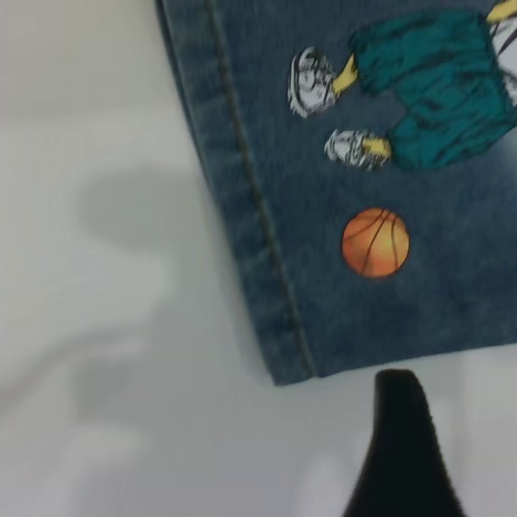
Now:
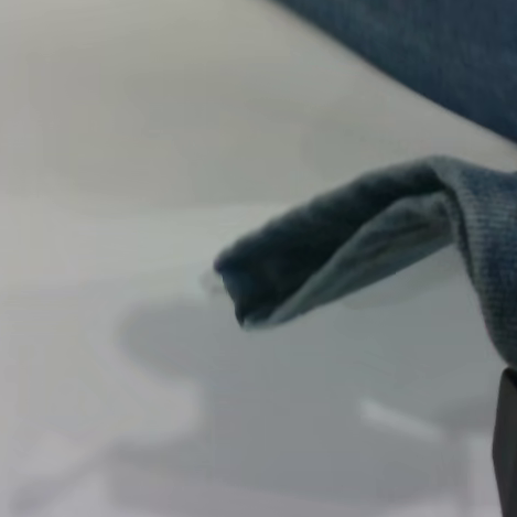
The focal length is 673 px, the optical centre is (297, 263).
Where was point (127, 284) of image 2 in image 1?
[53, 81]
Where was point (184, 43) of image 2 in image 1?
out of view
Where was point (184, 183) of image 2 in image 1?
out of view
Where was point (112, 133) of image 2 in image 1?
out of view
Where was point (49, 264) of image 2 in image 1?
out of view
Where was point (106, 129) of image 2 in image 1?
out of view
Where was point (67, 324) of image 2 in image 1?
out of view
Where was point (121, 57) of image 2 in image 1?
out of view
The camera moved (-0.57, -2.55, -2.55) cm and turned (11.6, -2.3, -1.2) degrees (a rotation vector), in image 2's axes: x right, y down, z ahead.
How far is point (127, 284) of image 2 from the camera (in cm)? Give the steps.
In image 1: (53, 81)
Lens distortion: small
Without the rotation = (53, 81) rotated by (-11.6, 2.3, 1.2) degrees = (93, 218)
Parallax in y = 218 − 284 = -66 px
Pixels from centre = 218 − 263 = -45 px
Depth = (focal length × move down − pixels from centre × move ahead) ÷ parallax = (673 × (-2.55) − (-45) × (-2.55)) ÷ (-66) = (-1716.15 − 114.75) ÷ (-66) = -1830.9 ÷ (-66) = 27.7 cm
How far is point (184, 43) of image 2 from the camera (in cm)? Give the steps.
In image 1: out of view, so can't triangulate
Estimated depth ≈ 31.4 cm
